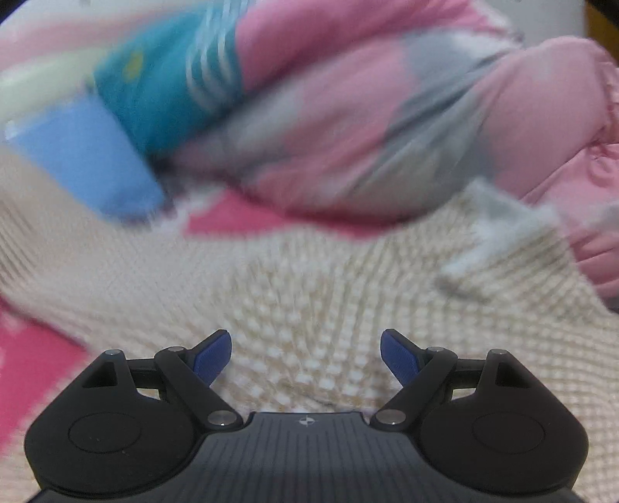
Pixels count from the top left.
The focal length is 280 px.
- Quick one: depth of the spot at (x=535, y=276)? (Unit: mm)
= 193
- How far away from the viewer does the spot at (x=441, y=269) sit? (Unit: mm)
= 223
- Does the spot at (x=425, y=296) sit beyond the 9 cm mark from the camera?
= Yes.
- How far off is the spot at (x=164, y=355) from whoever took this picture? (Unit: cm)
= 8.4
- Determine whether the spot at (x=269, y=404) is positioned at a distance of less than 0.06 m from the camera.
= No.
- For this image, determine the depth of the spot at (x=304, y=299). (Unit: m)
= 0.188
